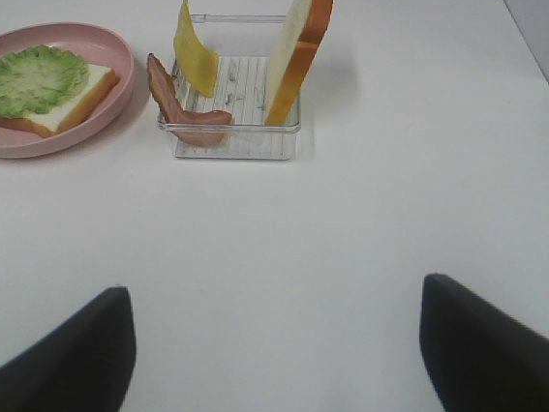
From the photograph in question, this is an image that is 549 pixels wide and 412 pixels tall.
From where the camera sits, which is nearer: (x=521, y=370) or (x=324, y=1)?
(x=521, y=370)

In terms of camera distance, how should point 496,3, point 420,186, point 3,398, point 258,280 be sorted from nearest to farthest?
1. point 3,398
2. point 258,280
3. point 420,186
4. point 496,3

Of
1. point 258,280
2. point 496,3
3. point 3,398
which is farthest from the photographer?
point 496,3

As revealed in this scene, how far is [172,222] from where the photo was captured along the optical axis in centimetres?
42.9

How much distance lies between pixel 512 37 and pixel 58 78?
0.533m

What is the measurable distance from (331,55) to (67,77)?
0.300 metres

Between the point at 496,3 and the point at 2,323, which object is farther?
the point at 496,3

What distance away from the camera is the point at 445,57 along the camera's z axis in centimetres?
57.1

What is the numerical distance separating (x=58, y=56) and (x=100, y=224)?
0.757ft

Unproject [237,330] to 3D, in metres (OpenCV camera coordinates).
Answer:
(-0.028, 0.093, 0.367)

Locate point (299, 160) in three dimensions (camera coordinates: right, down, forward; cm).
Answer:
(2.5, -4.5, 47.3)

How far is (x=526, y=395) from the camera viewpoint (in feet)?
0.256

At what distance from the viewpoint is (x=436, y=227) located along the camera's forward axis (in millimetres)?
422

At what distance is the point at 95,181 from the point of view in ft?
1.509

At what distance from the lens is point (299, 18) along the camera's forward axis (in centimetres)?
44.0

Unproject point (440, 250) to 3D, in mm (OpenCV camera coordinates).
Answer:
(138, 37, 408)

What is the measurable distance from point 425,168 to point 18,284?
370 mm

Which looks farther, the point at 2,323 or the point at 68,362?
the point at 2,323

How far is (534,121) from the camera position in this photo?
50.3 centimetres

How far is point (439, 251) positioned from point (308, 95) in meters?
0.228

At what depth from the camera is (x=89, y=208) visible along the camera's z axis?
0.440 metres

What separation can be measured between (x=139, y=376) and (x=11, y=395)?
0.962 ft

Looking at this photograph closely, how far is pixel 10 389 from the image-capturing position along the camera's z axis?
0.075 m
